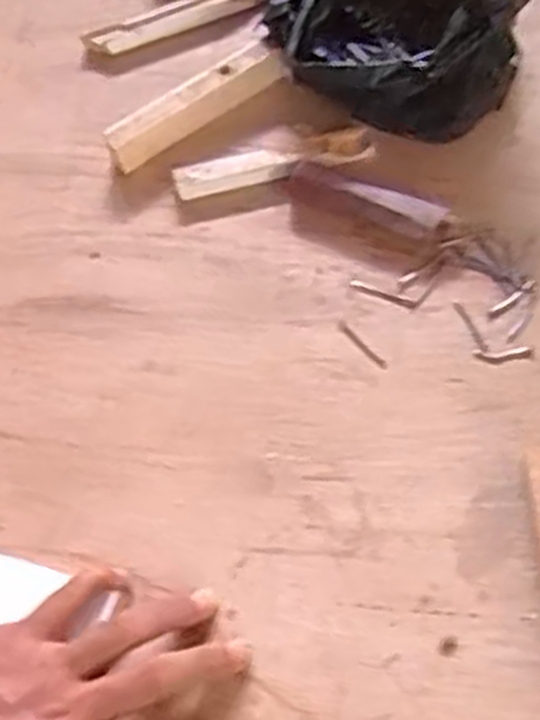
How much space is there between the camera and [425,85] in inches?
22.66

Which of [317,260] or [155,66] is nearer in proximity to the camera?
[317,260]

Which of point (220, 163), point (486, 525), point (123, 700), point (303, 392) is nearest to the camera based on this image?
point (123, 700)

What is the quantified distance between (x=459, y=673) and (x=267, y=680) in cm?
9.6

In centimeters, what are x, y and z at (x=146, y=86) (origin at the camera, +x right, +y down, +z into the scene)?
(-8.7, -19.4, 65.2)

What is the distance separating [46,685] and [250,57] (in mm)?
413

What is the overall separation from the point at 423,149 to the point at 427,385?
0.17 m

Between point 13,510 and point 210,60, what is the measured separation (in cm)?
33.7

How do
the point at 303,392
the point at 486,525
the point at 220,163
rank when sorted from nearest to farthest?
the point at 486,525 → the point at 303,392 → the point at 220,163

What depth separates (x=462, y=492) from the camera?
0.50 meters

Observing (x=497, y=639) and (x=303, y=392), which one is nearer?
(x=497, y=639)

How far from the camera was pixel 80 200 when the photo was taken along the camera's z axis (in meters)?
0.62

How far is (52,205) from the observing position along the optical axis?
62.8 cm

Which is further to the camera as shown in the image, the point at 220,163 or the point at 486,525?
the point at 220,163

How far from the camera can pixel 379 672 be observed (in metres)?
0.46

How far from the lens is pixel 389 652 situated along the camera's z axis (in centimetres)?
46.6

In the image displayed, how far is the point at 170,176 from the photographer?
61.2 cm

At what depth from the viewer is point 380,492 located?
1.654 feet

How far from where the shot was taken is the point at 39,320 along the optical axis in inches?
23.08

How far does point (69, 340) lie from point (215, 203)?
129 millimetres

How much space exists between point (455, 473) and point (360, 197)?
185 mm

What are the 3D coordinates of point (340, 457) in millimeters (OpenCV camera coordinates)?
(40, 55, 515)

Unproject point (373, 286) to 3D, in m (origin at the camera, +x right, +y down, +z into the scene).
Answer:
(0.064, -0.045, 0.561)
